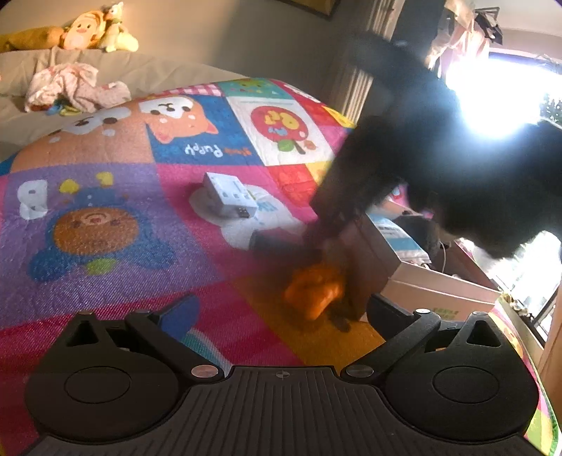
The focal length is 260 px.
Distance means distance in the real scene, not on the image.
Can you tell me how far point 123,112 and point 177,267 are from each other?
0.280 meters

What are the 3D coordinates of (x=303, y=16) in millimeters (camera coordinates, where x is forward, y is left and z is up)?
(1048, -118, 1155)

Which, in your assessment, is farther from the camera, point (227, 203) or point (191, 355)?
point (227, 203)

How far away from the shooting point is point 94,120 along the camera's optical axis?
0.272 m

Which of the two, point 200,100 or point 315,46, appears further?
point 315,46

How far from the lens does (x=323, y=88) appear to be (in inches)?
44.14

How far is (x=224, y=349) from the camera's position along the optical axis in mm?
149

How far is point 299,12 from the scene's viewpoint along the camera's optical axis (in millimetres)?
1033

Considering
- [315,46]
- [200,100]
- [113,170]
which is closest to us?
[113,170]

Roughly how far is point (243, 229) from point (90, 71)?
3.650 feet

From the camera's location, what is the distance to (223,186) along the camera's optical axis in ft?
1.020

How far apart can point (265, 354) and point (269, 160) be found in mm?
354

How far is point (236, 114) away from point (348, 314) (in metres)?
0.415

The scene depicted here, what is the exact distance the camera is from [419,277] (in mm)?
197

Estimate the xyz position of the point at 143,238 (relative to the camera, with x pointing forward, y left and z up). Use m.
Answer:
(0.206, 0.119, -0.005)

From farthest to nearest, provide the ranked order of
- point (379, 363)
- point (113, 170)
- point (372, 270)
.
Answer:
point (113, 170) > point (372, 270) > point (379, 363)

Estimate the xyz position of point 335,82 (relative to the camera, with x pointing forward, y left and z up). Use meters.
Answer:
(1.030, -0.243, 0.674)

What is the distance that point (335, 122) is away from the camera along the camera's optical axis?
61.4 cm

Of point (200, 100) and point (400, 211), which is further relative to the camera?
point (200, 100)

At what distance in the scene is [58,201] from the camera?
18.5cm

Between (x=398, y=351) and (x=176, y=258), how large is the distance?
183 mm

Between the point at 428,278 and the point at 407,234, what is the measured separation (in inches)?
4.94

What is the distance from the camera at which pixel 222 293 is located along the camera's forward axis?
0.626 ft
